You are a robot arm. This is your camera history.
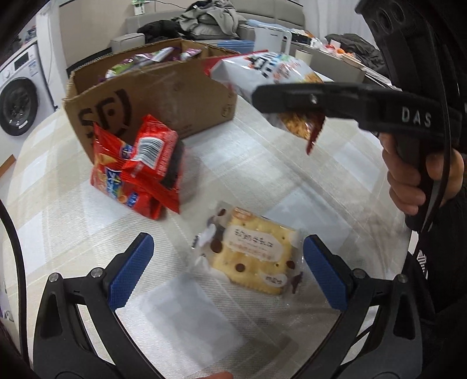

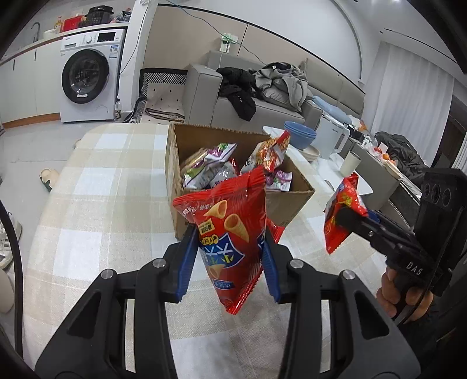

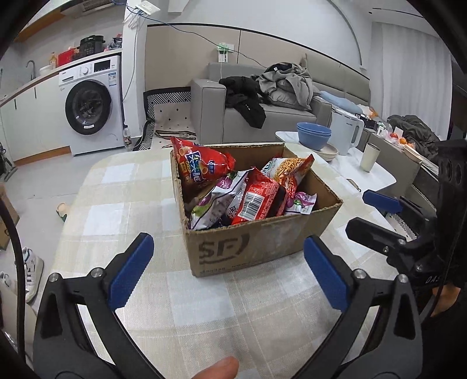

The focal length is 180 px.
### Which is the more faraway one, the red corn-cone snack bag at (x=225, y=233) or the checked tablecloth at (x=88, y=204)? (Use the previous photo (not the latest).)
checked tablecloth

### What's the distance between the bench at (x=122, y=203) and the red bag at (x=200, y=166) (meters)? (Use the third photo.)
0.270

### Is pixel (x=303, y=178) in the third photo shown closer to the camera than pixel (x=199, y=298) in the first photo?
no

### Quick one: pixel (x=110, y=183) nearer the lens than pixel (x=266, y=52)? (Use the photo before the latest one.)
yes

